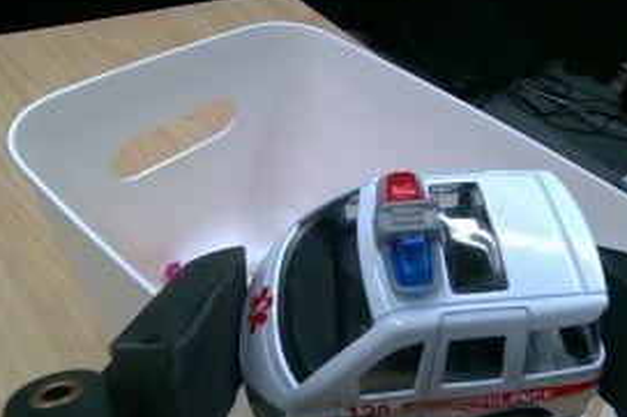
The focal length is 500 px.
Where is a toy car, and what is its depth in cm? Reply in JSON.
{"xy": [425, 307], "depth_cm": 7.4}
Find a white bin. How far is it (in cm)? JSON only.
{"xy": [340, 120], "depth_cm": 32.1}
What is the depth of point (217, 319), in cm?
8.0
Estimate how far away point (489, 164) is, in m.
0.27
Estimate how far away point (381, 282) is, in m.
0.08
